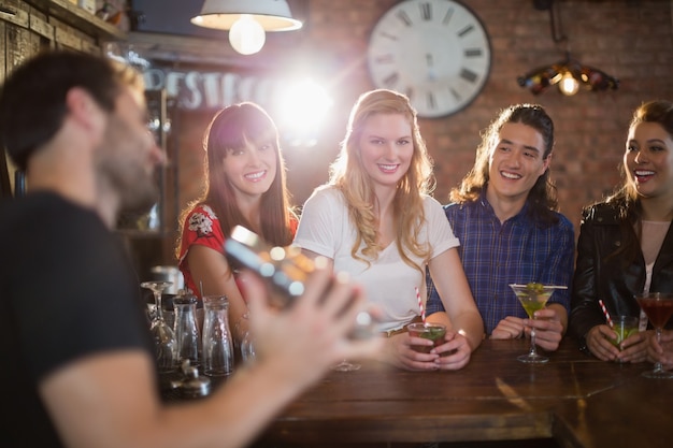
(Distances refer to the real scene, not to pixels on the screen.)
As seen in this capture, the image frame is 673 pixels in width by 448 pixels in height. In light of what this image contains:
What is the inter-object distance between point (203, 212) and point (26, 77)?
1.69 m

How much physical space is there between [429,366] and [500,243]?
112cm

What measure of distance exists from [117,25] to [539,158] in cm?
306

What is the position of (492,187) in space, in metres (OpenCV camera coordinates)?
(0.66, -0.15, 3.24)

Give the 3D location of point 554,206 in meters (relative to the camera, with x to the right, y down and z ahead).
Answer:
(0.93, -0.07, 3.27)

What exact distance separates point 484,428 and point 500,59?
4620mm

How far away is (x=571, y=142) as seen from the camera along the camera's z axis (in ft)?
20.0

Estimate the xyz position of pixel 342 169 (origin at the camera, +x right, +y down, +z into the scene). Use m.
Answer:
(0.02, -0.20, 2.80)

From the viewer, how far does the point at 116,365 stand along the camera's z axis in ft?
3.49

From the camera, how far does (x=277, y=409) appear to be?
1158 millimetres

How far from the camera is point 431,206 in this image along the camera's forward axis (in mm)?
2807

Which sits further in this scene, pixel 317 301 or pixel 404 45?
pixel 404 45

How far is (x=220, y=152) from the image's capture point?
3.03 m

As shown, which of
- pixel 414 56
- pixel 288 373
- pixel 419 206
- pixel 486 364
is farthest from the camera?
pixel 414 56

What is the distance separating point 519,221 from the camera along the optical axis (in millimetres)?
3189

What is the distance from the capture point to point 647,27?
613 centimetres

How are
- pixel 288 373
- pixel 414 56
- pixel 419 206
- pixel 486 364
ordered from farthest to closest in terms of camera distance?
pixel 414 56
pixel 419 206
pixel 486 364
pixel 288 373

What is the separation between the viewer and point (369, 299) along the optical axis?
2.62 metres

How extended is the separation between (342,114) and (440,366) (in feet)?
12.9

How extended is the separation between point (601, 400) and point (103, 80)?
1.44m

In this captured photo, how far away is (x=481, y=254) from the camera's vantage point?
3213mm

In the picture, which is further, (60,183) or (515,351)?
(515,351)

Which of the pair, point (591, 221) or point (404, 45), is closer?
point (591, 221)
